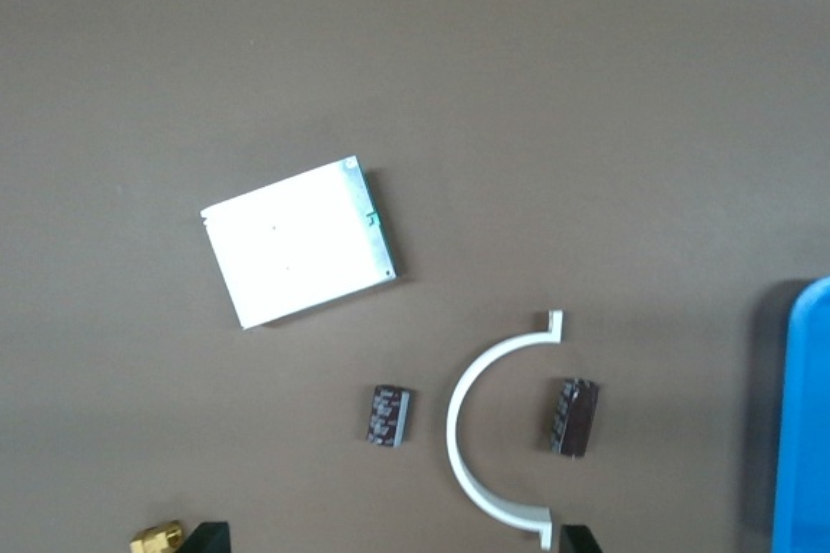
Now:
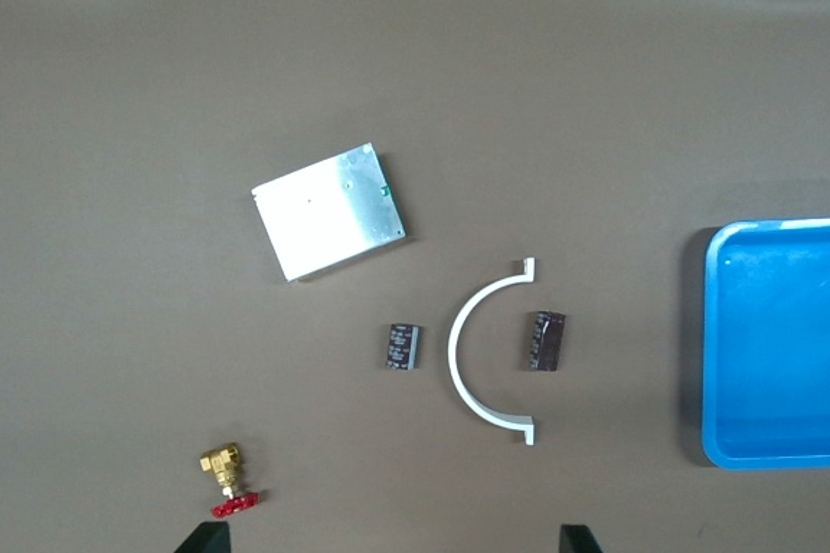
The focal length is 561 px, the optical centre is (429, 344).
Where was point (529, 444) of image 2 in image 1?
[545, 548]
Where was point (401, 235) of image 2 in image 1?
[390, 276]
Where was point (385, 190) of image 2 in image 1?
[371, 218]
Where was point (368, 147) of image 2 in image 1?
[352, 162]
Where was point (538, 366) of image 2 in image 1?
[561, 448]
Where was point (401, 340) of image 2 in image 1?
[386, 410]
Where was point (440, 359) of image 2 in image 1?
[436, 433]
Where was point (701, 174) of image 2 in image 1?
[785, 211]
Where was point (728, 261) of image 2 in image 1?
[818, 325]
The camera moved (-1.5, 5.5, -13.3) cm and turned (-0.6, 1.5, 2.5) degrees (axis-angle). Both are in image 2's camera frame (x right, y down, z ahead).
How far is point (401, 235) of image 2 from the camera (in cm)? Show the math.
Same point in image 1: (390, 276)
Lens distortion: small
With the camera's turn undone = (390, 276) rotated by (0.6, -1.5, -2.5) degrees = (372, 272)
Parallax in y = 272 − 235 = 37 px
Pixels from centre = 272 − 344 = -72 px
Depth = (focal length × move down − pixels from centre × move ahead) ÷ parallax = (561 × 5.5 − (-72) × (-13.3)) ÷ 37 = (3085.5 − 957.6) ÷ 37 = 2127.9 ÷ 37 = 57.5 cm
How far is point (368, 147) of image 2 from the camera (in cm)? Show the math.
Same point in image 1: (352, 162)
Lens distortion: small
With the camera's turn undone = (352, 162) rotated by (0.6, -1.5, -2.5) degrees = (329, 159)
Parallax in x = 329 − 368 = -39 px
Pixels from centre = 329 − 429 = -100 px
Depth = (focal length × move right − pixels from centre × move ahead) ÷ parallax = (561 × (-1.5) − (-100) × (-13.3)) ÷ (-39) = (-841.5 − 1330) ÷ (-39) = -2171.5 ÷ (-39) = 55.7 cm
